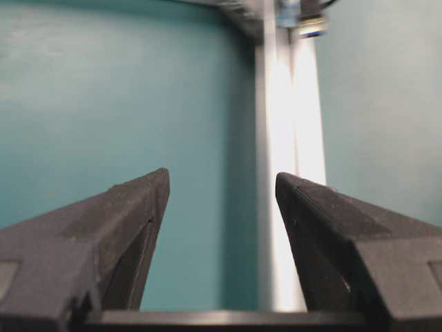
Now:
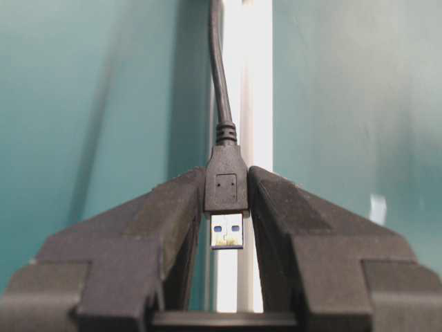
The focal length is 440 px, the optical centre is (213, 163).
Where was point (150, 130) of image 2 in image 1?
[205, 198]
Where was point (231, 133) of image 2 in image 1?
moved
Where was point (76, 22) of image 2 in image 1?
[134, 105]
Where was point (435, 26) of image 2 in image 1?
out of view
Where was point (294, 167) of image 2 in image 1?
hidden
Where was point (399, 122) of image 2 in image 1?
[437, 182]
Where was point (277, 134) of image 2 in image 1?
hidden
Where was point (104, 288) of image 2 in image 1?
on the gripper
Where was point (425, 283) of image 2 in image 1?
on the gripper
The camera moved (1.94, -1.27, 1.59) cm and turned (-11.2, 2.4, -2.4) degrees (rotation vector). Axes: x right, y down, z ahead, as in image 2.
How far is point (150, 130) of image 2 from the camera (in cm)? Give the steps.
Match in image 1: (205, 198)
Lens distortion: small
Corrected for the turn = (205, 198) rotated by (11.2, -2.4, 2.4) degrees = (187, 111)
Shift in x = 187 - 150 = 37 px
Pixels from centre = 187 - 213 = -26 px
Depth = (focal length * move right - pixels from centre * move ahead) / shift = (440 * 1.94 - (-26) * 1.59) / 37 = (853.6 - (-41.34)) / 37 = 894.94 / 37 = 24.2 cm
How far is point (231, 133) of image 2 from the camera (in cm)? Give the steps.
Match in image 1: it moved, so can't triangulate
Estimated depth ~ 14.9 cm
